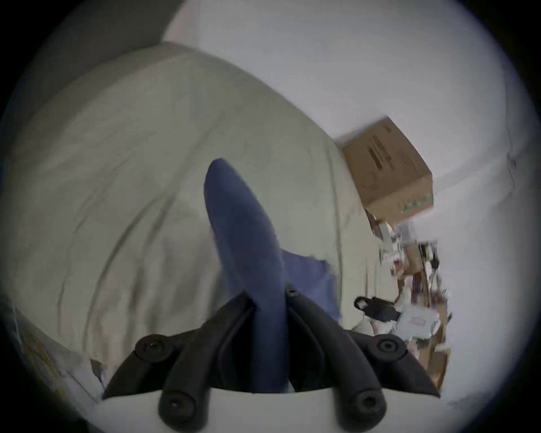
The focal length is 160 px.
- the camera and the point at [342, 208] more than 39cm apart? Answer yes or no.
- yes
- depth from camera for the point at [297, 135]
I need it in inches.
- 27.0in
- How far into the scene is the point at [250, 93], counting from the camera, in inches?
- 23.1in
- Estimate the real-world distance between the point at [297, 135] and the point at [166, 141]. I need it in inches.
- 23.4in
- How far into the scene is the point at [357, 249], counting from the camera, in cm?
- 62.6cm
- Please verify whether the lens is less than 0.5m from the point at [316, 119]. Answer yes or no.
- no
